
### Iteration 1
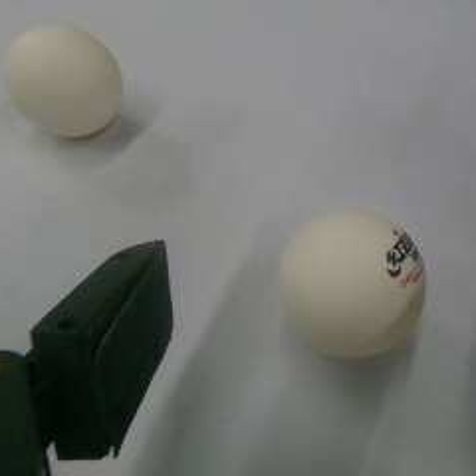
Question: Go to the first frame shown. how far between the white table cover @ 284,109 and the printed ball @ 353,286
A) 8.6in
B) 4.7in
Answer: B


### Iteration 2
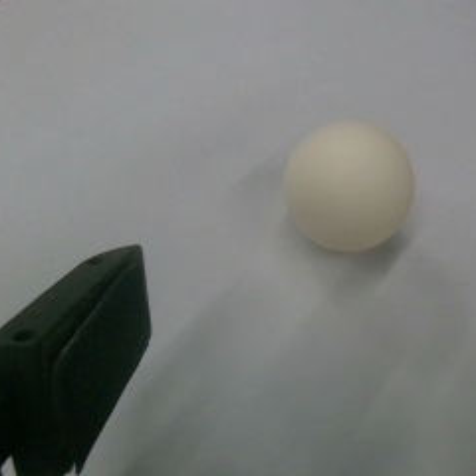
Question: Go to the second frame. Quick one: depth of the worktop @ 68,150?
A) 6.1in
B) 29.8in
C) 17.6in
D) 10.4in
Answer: A

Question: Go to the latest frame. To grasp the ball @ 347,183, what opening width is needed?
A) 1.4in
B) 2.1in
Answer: A

